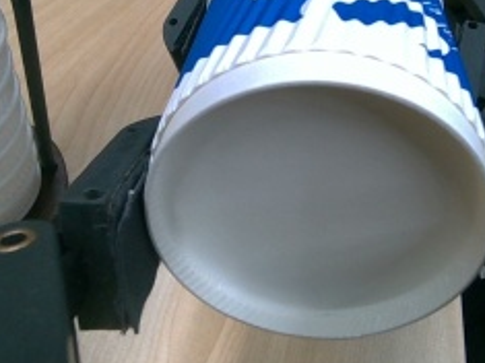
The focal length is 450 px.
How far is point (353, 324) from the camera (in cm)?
8.2
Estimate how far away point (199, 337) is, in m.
0.203
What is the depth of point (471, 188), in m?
0.069
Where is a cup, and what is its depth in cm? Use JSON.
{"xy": [322, 196], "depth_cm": 7.3}
